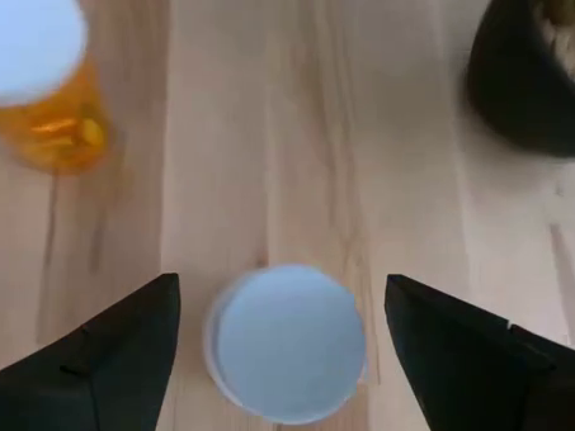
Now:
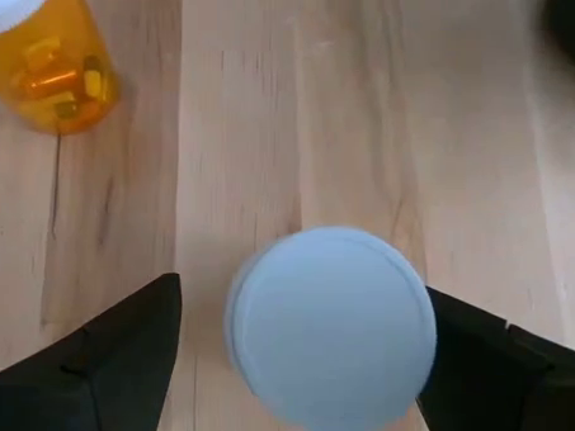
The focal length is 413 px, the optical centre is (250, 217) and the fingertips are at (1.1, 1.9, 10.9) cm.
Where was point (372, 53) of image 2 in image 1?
[329, 109]
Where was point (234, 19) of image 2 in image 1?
[213, 76]
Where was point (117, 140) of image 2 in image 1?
[108, 178]
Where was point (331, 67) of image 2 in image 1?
[296, 123]
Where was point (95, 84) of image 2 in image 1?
[91, 131]
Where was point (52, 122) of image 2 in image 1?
[50, 162]
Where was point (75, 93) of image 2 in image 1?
[73, 137]
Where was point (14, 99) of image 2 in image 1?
[16, 140]
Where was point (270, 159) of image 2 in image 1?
[242, 198]
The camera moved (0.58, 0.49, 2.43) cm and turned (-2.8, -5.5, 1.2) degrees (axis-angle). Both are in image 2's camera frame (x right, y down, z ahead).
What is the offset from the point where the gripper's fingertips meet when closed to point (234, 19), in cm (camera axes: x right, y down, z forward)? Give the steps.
In image 1: (213, 76)
Lens distortion: small
Without the rotation = (213, 76) rotated by (2.8, 5.5, -1.2) degrees = (249, 54)
Shift in y = 54 - 19 = 35 px
Pixels from centre = 54 - 217 = -163 px
Depth = (focal length · move down - pixels from centre · move ahead) / shift = (413 · 0.49 - (-163) · 2.43) / 35 = (202.37 - (-396.09)) / 35 = 598.46 / 35 = 17.1 cm
Right of the camera = (x - centre x) · depth / focal length = (234 - 250) · 17.1 / 413 = -0.7 cm
Down from the camera = (y - centre y) · depth / focal length = (19 - 217) · 17.1 / 413 = -8.2 cm
From the fingertips = (right, down, depth) - fingertips = (-0.7, -8.2, 17.1) - (1.1, 1.9, 10.9) = (-1.8, -10.1, 6.2) cm
Would the fingertips close on that exact spot? no
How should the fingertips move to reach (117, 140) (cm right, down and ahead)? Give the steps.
In image 1: (108, 178)
Lens distortion: small
Without the rotation = (108, 178) rotated by (2.8, 5.5, -1.2) degrees = (149, 161)
Shift in x = 149 - 117 = 32 px
Pixels from centre = 149 - 250 = -101 px
Depth = (focal length · move right - pixels from centre · move ahead) / shift = (413 · 0.58 - (-101) · 2.43) / 32 = (239.54 - (-245.43)) / 32 = 484.97 / 32 = 15.2 cm
Right of the camera = (x - centre x) · depth / focal length = (117 - 250) · 15.2 / 413 = -4.9 cm
Down from the camera = (y - centre y) · depth / focal length = (140 - 217) · 15.2 / 413 = -2.8 cm
From the fingertips = (right, down, depth) - fingertips = (-4.9, -2.8, 15.2) - (1.1, 1.9, 10.9) = (-6.0, -4.7, 4.3) cm
Would the fingertips close on that exact spot? no
